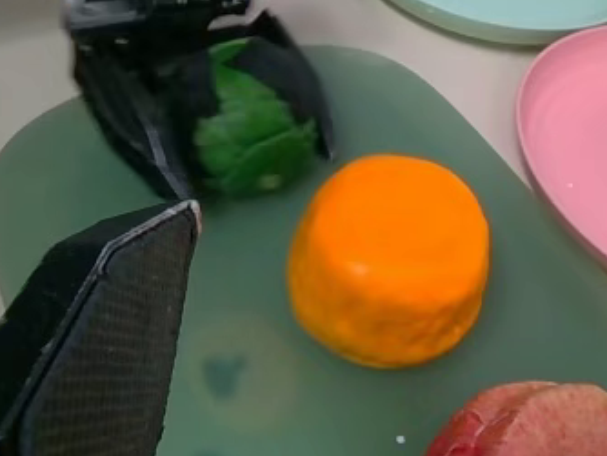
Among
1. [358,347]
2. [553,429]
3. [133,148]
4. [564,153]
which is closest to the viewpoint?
[553,429]

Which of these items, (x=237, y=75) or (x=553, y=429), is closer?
(x=553, y=429)

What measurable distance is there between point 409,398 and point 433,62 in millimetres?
195

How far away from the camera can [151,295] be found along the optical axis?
86 millimetres

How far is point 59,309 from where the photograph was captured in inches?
2.76

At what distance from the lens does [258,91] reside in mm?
271

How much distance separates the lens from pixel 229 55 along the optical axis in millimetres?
278

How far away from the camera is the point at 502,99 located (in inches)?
14.21

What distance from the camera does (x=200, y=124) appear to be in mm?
268

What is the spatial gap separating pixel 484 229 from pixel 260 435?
10.2 cm

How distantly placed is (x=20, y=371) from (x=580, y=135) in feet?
1.081

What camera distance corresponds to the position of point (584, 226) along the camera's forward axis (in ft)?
1.009

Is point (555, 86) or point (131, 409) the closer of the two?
point (131, 409)

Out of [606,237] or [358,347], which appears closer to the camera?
[358,347]

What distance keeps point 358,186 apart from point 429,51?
168 mm

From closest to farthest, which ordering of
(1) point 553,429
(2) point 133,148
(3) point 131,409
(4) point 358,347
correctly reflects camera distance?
(3) point 131,409 → (1) point 553,429 → (4) point 358,347 → (2) point 133,148

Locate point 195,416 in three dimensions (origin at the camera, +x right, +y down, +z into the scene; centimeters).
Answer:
(-3.5, 6.3, 25.0)

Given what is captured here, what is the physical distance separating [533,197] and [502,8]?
0.506 ft

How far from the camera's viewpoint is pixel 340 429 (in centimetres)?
24.9

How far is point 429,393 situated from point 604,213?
124 mm

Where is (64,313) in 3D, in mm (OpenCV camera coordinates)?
(-22, 8, 70)

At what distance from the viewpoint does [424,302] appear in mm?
226

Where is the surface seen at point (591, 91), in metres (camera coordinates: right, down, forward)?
(0.154, -0.073, 0.367)
